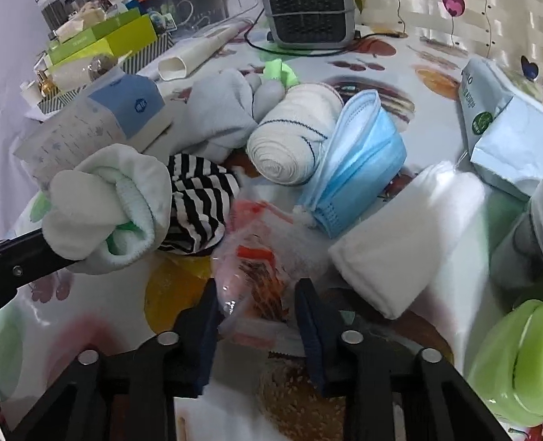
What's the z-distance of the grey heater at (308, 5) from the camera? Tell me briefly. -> The depth is 25.4 centimetres.
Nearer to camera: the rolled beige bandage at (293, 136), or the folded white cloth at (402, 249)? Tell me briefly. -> The folded white cloth is the nearer one.
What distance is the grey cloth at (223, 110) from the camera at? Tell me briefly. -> Estimated at 16.2 centimetres.
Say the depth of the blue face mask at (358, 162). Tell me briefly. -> It's roughly 14.2 centimetres from the lens.
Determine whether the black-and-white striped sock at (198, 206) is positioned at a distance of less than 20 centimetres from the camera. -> yes
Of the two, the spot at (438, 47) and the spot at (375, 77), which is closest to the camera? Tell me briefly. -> The spot at (375, 77) is nearer the lens.
